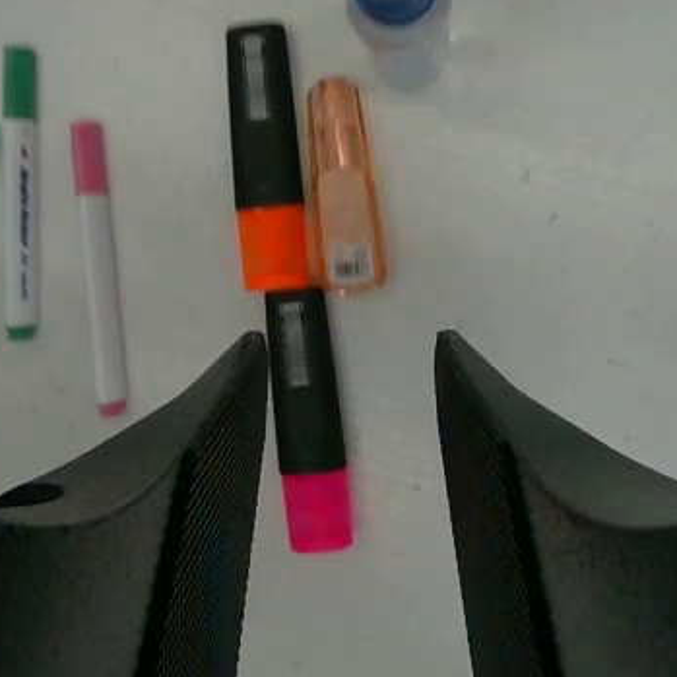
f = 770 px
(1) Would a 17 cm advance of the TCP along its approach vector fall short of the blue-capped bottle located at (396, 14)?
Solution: No
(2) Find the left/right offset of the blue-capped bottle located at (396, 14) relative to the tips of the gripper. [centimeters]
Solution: Just about 1.1 cm right.
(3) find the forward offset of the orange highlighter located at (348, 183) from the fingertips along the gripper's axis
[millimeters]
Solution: Approximately 123 mm.
